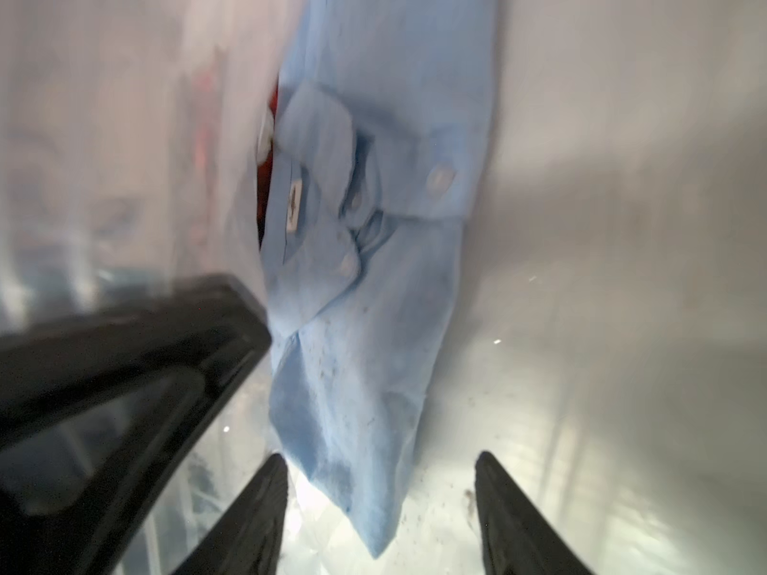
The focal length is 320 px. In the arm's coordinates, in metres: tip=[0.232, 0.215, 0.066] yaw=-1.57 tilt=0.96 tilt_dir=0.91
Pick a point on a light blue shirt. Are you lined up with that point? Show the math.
Light blue shirt: at (364, 194)
Spot straight below the gripper: (489, 420)
Error right in the picture ≈ -0.052 m
Error up in the picture ≈ 0.097 m
Picture right, in the arm's axes = (cos(yaw), sin(yaw)) = (cos(-1.57), sin(-1.57)) = (0.001, -1.000)
Picture up, in the arm's axes = (-sin(yaw), cos(yaw)) = (1.000, 0.001)
Move = error right × picture right + error up × picture up = -0.052 × (0.001, -1.000) + 0.097 × (1.000, 0.001) = (0.097, 0.052) m
Goal = tip + move = (0.232, 0.215) + (0.097, 0.052) = (0.329, 0.267) m
Distance to move = √(0.097² + 0.052²) = 0.110 m
Lined up (within 0.02 m)? 0.110 ≥ 0.02, so no
